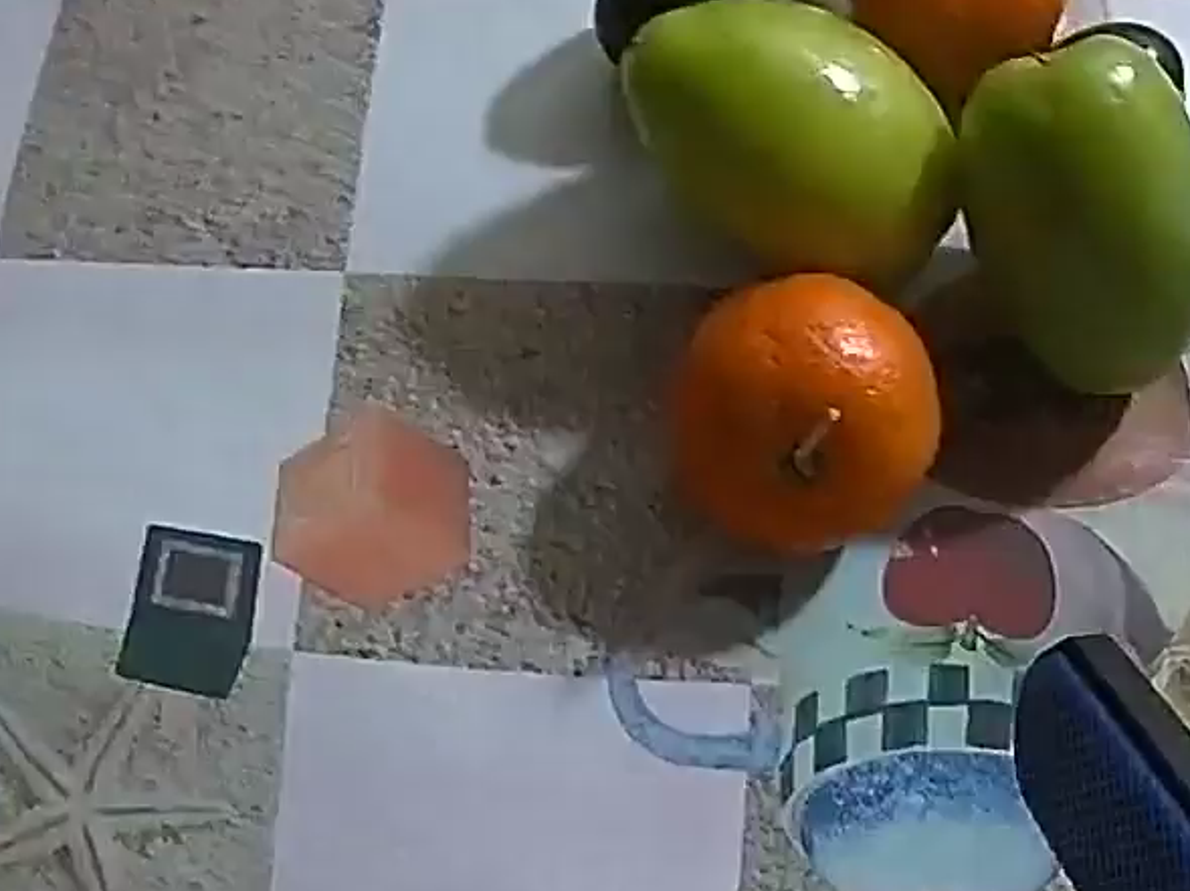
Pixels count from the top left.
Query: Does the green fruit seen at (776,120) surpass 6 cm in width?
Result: no
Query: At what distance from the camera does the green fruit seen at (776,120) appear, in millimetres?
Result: 162 mm
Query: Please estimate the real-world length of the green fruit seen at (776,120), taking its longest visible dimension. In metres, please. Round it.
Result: 0.05 m
